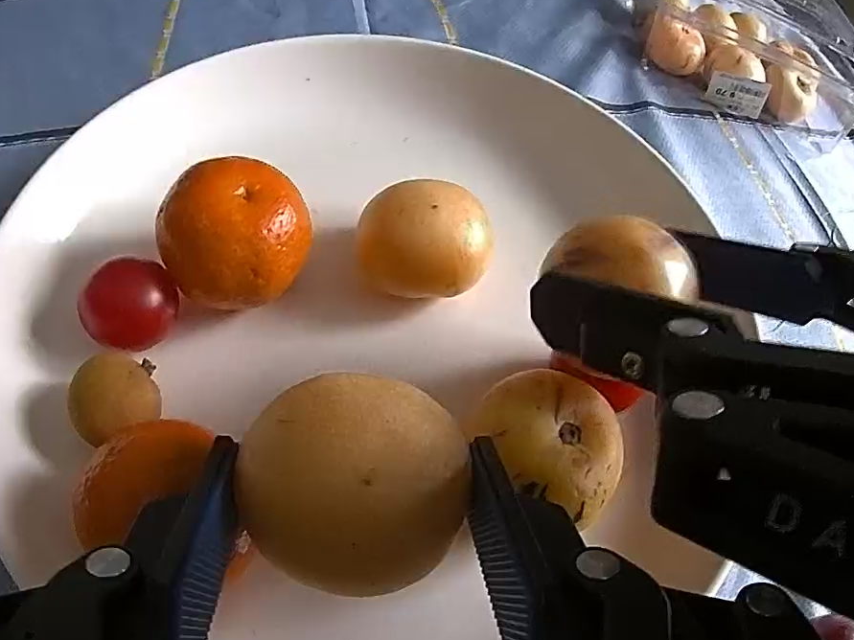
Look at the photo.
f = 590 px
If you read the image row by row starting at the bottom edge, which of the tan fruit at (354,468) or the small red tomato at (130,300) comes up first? The tan fruit
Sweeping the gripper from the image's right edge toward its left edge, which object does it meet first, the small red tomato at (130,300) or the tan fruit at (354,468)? The tan fruit
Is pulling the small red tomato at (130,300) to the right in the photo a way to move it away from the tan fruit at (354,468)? No
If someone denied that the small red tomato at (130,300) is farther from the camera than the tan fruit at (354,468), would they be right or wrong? Wrong
